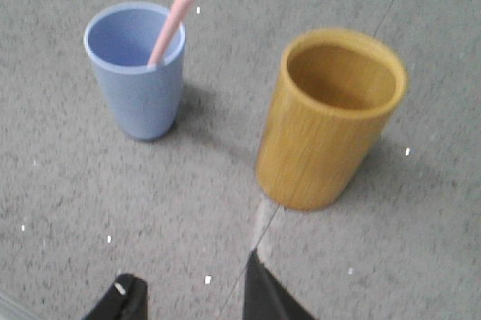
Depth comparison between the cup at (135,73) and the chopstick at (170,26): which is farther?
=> I think the cup.
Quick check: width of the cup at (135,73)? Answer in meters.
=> Approximately 0.070 m.
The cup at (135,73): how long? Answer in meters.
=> 0.114 m.
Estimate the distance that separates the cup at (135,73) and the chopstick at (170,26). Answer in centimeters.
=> I'd say 6.4 cm.
